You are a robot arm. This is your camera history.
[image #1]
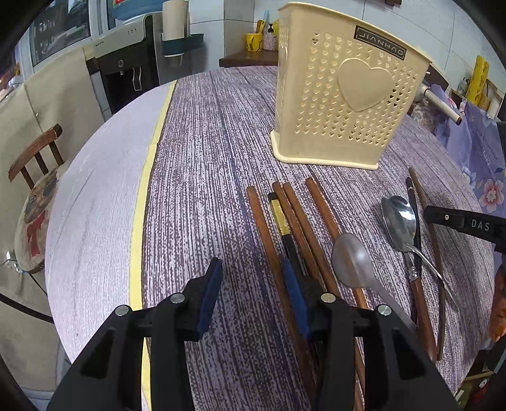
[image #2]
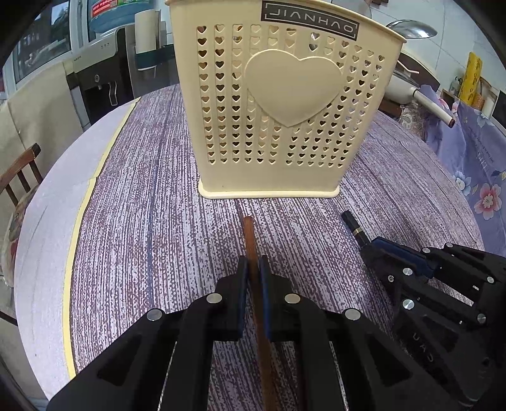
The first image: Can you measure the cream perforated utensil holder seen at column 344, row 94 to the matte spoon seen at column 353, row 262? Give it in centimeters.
13.4 centimeters
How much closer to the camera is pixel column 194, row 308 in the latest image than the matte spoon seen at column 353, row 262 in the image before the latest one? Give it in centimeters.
5.2 centimeters
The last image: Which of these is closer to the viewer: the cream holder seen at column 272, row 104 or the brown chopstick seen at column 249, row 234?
The cream holder
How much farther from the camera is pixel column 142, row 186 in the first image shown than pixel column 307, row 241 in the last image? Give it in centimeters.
2.4 centimeters
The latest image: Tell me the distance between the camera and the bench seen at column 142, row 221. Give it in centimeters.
14.7 centimeters
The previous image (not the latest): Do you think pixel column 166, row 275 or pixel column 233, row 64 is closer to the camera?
Pixel column 166, row 275
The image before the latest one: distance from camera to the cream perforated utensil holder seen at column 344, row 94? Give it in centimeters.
12.7 centimeters
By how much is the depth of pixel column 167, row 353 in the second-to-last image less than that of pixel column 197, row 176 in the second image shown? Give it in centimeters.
13.8 centimeters
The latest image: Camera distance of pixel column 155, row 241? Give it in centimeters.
13.6 centimeters
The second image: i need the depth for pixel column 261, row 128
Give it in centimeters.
11.6 centimeters
